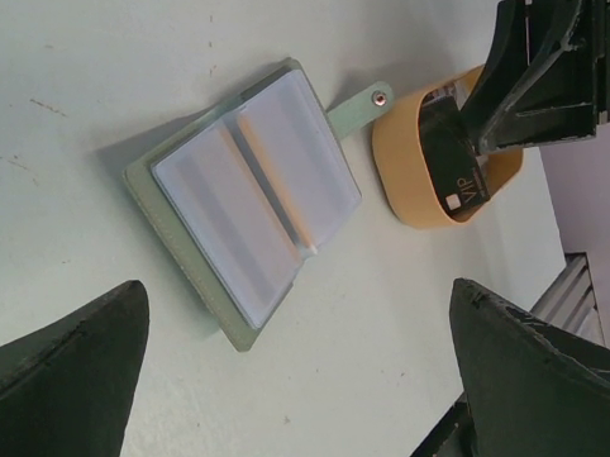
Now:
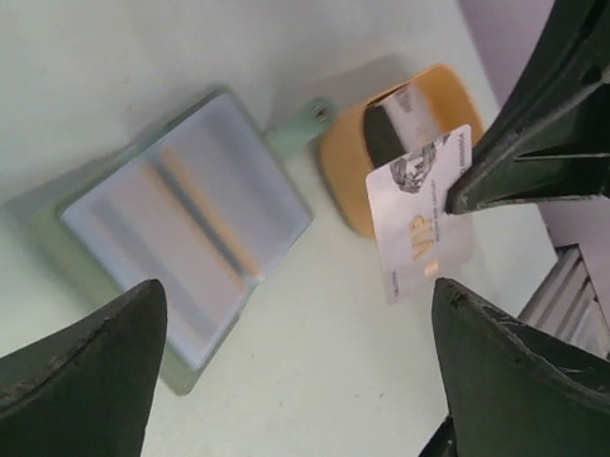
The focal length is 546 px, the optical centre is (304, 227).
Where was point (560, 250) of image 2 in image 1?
[568, 256]
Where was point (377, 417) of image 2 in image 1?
[397, 393]
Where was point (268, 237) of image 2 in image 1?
[324, 212]
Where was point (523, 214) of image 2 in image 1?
[541, 218]
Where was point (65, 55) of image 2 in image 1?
[159, 13]
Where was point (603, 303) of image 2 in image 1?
[601, 311]
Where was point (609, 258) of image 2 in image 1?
out of view
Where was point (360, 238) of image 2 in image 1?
[399, 222]
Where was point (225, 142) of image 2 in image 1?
[295, 116]
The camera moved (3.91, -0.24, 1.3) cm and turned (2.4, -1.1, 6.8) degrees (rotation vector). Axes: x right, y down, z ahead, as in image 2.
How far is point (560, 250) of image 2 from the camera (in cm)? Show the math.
In image 1: (568, 256)
Lens distortion: small
With the camera's turn undone = (568, 256) rotated by (-2.4, 1.1, -6.8) degrees = (585, 247)
Shift in x = 585 - 560 = 25 px
Pixels from centre = 585 - 304 = 281 px
Depth = (focal length · move right - pixels from centre · move ahead) / shift = (546 · 3.91 - 281 · 1.3) / 25 = (2134.86 - 365.3) / 25 = 1769.56 / 25 = 70.8 cm
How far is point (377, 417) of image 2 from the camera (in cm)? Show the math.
In image 1: (397, 393)
Lens distortion: small
With the camera's turn undone = (397, 393) rotated by (-2.4, 1.1, -6.8) degrees = (430, 406)
Shift in x = 430 - 377 = 53 px
Pixels from centre = 430 - 304 = 126 px
Depth = (focal length · move right - pixels from centre · move ahead) / shift = (546 · 3.91 - 126 · 1.3) / 53 = (2134.86 - 163.8) / 53 = 1971.06 / 53 = 37.2 cm
